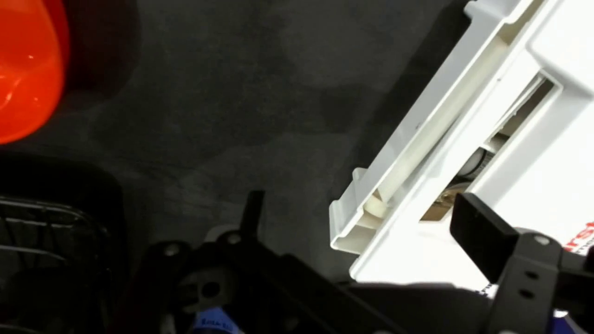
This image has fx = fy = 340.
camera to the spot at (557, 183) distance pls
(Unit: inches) The camera is 7 inches from the spot at (557, 183).
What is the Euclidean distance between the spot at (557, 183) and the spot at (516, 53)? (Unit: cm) About 8 centimeters, straight-line.
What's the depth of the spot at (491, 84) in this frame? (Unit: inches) That's 6 inches.
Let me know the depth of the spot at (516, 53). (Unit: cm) Estimated at 15 centimeters.
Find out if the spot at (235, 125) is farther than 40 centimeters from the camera No
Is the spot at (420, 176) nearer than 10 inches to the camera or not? Yes
